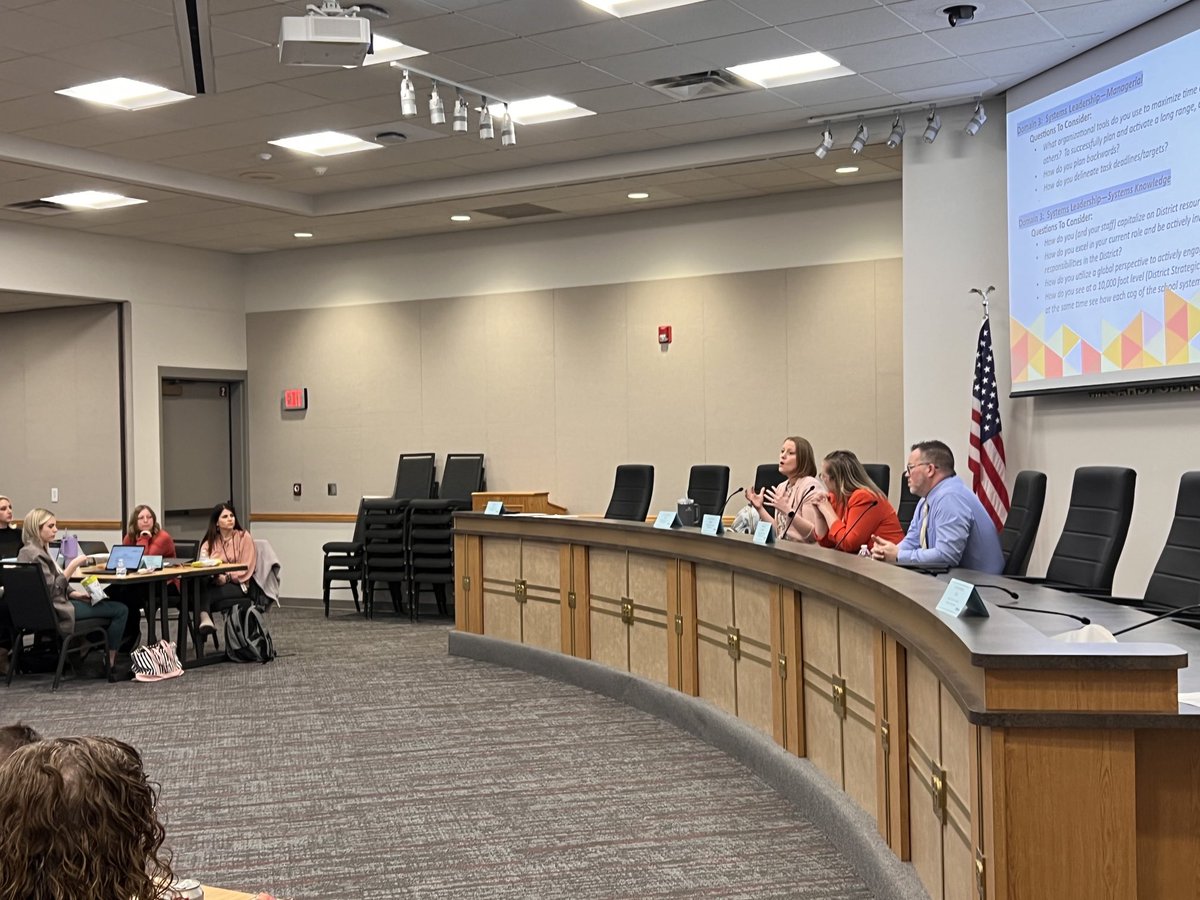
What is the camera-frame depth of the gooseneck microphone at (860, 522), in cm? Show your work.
Edge pixels: (875, 499), (838, 550)
Real size parallel to the image plane ≈ 30.2 cm
Size in pixels = √((875 - 838)² + (550 - 499)²) = 63 px
Focal length ≈ 1280 px
Distance = focal length · real size / size in pixels = 1280 · 30.2 / 63 = 613.6 cm
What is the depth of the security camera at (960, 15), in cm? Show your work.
Edge pixels: (946, 18), (977, 8)
Real size parallel to the image plane ≈ 15.9 cm
Size in pixels = √((977 - 946)² + (18 - 8)²) = 33 px
Distance = focal length · real size / size in pixels = 1280 · 15.9 / 33 = 616.7 cm
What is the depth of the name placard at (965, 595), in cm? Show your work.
Edge pixels: (936, 608), (987, 608)
Real size parallel to the image plane ≈ 11.9 cm
Size in pixels = 987 - 936 = 51 px
Distance = focal length · real size / size in pixels = 1280 · 11.9 / 51 = 298.7 cm
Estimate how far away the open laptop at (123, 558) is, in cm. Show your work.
Edge pixels: (108, 557), (142, 557)
Real size parallel to the image plane ≈ 23.1 cm
Size in pixels = 142 - 108 = 34 px
Distance = focal length · real size / size in pixels = 1280 · 23.1 / 34 = 869.6 cm
